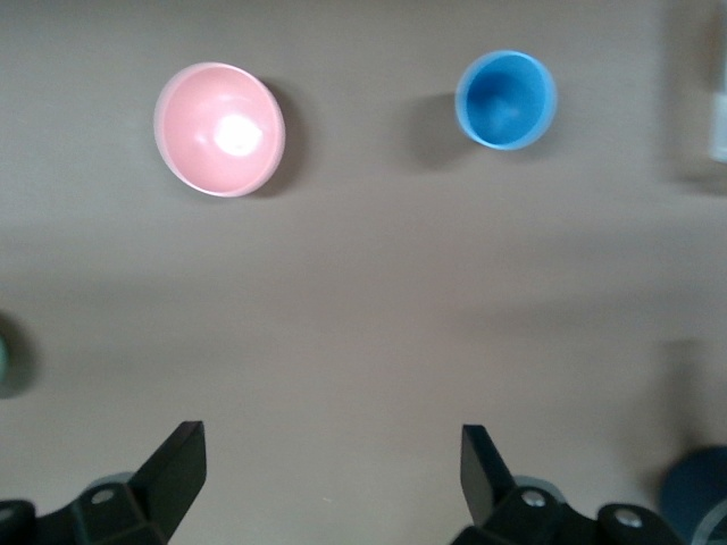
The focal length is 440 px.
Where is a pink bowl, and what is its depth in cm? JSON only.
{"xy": [218, 119], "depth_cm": 50.5}
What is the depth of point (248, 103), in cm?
49.1
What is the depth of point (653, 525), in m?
0.093
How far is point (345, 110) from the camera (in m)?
0.502
